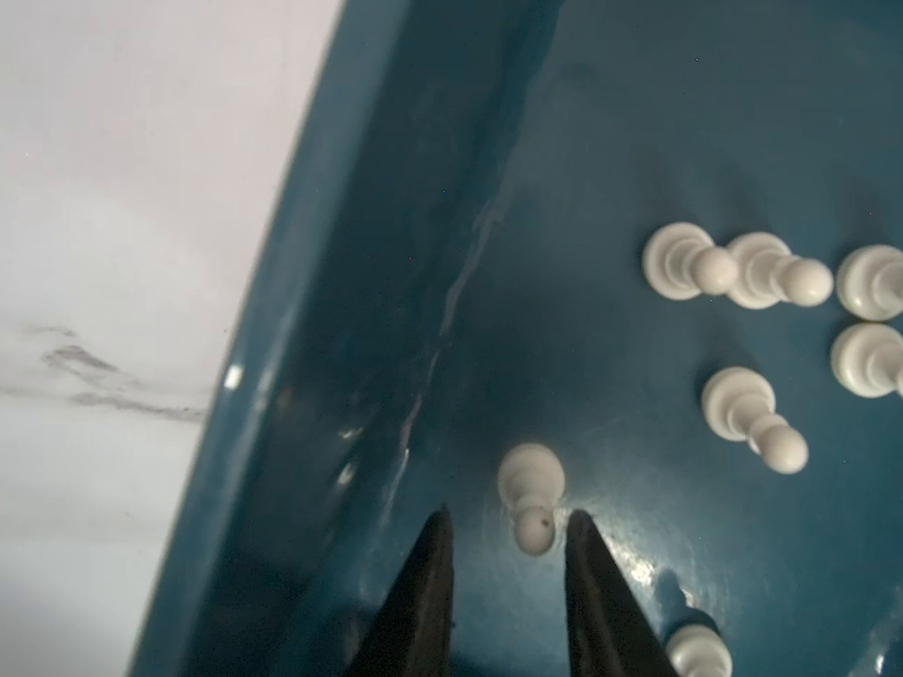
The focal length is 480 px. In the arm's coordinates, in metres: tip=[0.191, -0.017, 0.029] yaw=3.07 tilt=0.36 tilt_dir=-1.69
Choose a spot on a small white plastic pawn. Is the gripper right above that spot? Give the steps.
Small white plastic pawn: pixel (698, 654)
Going straight down, the gripper lands at: (506, 525)
Error right in the image ~ 0.047 m
Error up in the image ~ -0.038 m
Image right, in the arm's axes = (cos(yaw), sin(yaw)) = (cos(3.07), sin(3.07)) = (-0.997, 0.072)
Image up, in the arm's axes = (-sin(yaw), cos(yaw)) = (-0.072, -0.997)
Move = error right * image right + error up * image up = 0.047 * (-0.997, 0.072) + (-0.038) * (-0.072, -0.997) = (-0.044, 0.041) m
New position = tip + move = (0.191, -0.017) + (-0.044, 0.041) = (0.147, 0.024) m
Distance to move = sqrt((-0.044)**2 + 0.041**2) = 0.060 m
Lined up (within 0.02 m)? 0.060 >= 0.02, so no
